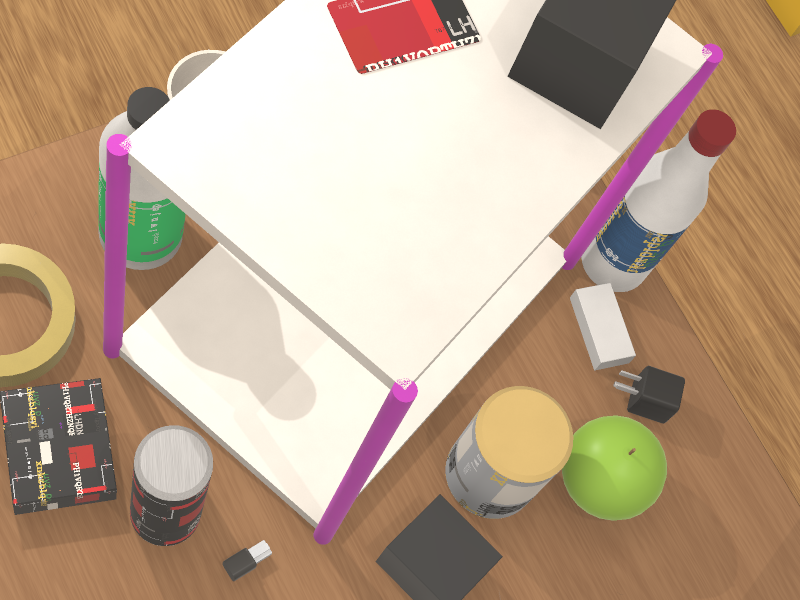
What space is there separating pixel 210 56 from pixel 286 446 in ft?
1.013

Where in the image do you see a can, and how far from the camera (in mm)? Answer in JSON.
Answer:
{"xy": [169, 484], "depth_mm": 988}

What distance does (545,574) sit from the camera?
115.3cm

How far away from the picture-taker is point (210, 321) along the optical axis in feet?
3.833

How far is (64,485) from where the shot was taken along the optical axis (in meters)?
1.081

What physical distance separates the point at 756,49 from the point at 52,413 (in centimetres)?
150.3

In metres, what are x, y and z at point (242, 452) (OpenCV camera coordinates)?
(-0.120, 0.117, 1.131)

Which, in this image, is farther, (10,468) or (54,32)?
(54,32)

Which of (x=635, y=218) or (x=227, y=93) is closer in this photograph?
(x=227, y=93)

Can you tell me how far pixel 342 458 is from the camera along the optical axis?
114.4 centimetres

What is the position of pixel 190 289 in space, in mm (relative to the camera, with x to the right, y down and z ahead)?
(-166, -8, 1176)

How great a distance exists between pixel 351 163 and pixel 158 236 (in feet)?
0.988

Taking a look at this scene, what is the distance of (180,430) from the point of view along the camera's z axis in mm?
1004

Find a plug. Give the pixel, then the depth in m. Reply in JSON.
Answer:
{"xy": [653, 393], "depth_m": 1.190}

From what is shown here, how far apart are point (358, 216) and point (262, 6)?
52.53 inches

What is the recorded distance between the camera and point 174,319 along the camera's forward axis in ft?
3.817

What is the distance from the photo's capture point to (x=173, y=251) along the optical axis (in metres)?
1.189

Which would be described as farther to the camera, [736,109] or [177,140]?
[736,109]

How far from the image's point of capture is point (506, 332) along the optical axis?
4.032 ft
